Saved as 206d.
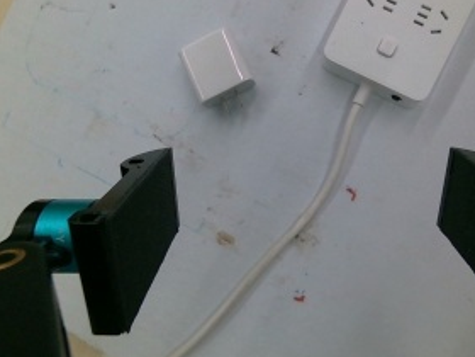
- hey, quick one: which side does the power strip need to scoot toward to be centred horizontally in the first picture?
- Left.
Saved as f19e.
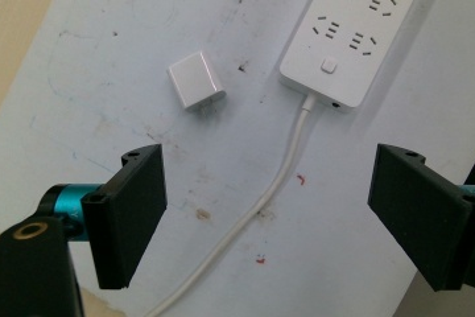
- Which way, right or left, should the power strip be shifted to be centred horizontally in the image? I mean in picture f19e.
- Left.
